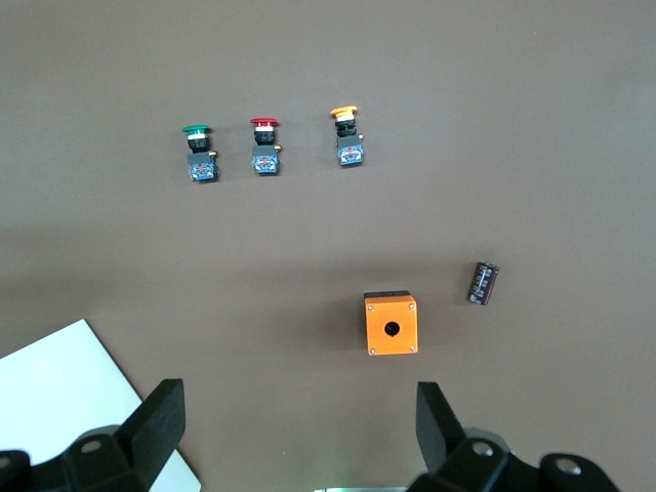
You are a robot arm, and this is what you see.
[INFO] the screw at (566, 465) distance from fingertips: 9.7 centimeters
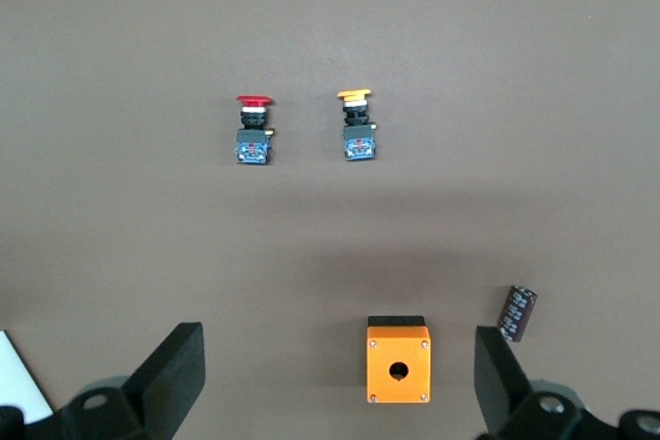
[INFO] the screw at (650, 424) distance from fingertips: 9.7 centimeters
